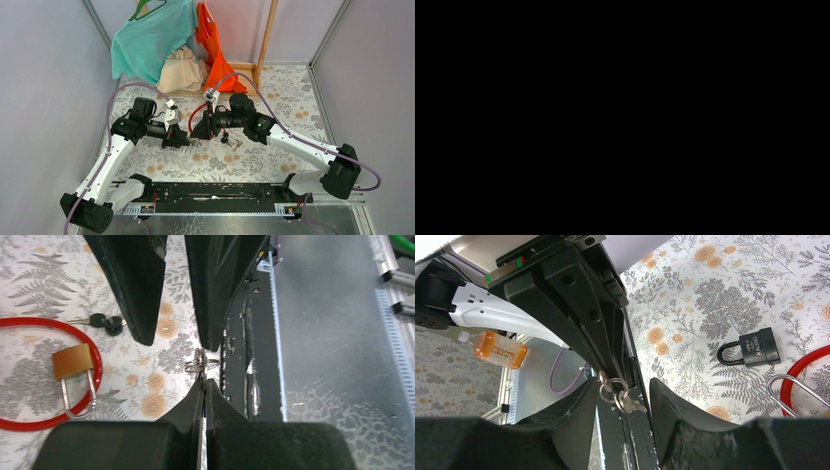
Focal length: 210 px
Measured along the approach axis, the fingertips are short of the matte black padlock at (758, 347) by 13.7 cm.
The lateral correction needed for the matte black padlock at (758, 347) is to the right.
